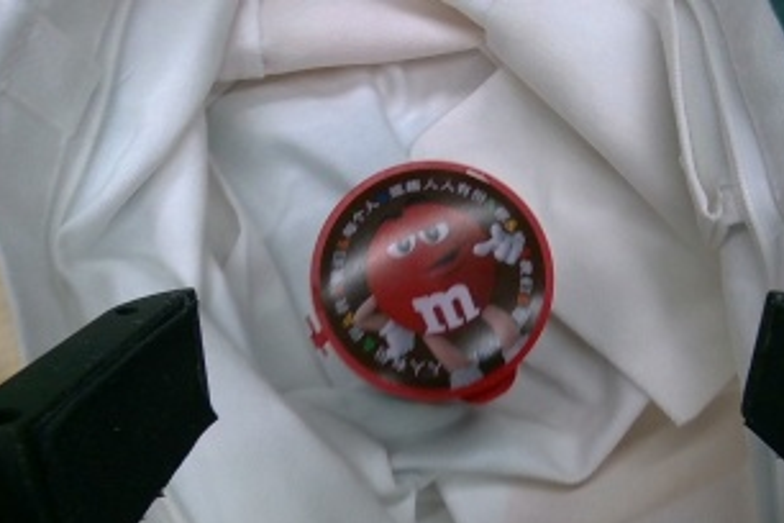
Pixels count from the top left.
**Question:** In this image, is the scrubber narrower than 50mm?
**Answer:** no scrubber in view

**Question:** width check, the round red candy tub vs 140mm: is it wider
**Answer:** no

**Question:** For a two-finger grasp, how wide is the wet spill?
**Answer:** not found

